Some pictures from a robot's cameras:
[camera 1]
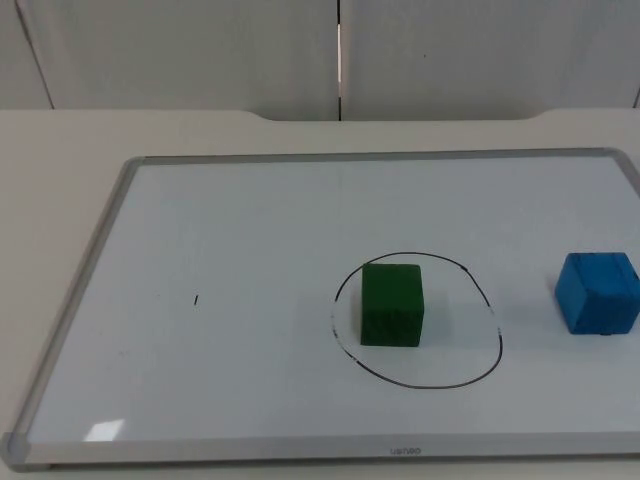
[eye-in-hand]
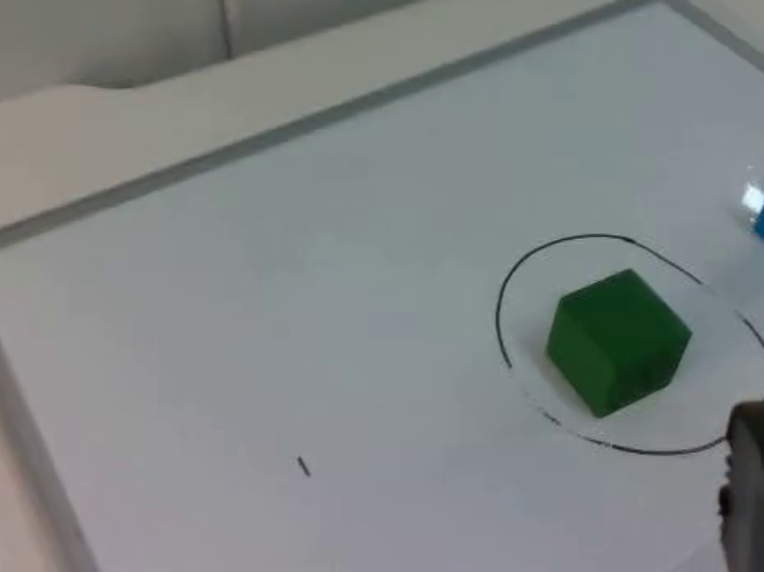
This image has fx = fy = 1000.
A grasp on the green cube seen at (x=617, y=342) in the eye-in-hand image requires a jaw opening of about 6.8 cm.
